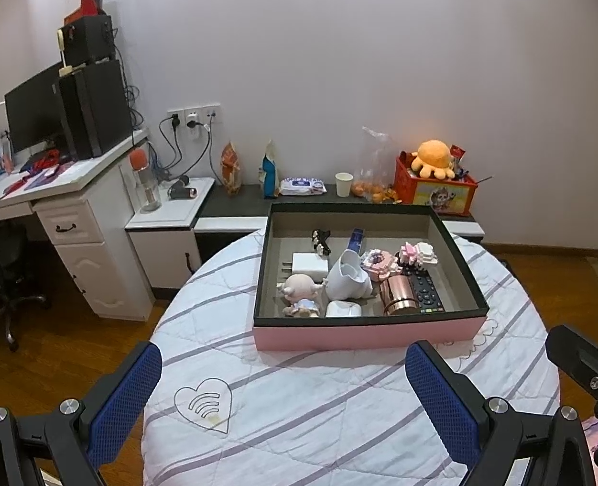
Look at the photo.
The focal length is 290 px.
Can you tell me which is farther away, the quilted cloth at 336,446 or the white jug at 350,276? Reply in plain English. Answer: Of the pair the quilted cloth at 336,446 and the white jug at 350,276, the one farther out is the white jug.
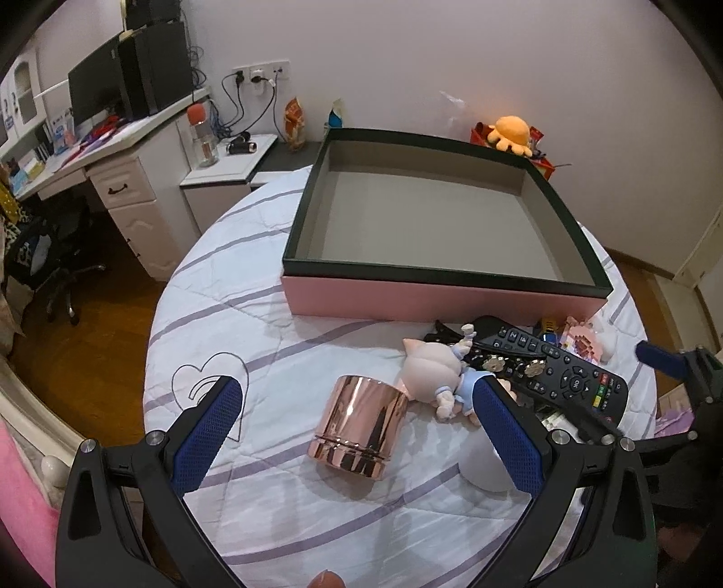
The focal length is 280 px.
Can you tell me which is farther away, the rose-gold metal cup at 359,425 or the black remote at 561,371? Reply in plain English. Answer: Of the pair the rose-gold metal cup at 359,425 and the black remote at 561,371, the one farther out is the black remote.
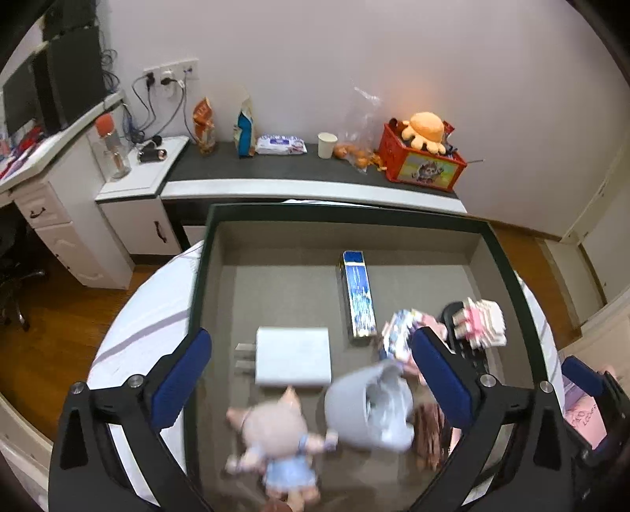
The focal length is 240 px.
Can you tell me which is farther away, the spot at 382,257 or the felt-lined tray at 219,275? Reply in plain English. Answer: Of the pair the spot at 382,257 and the felt-lined tray at 219,275, the one farther out is the spot at 382,257.
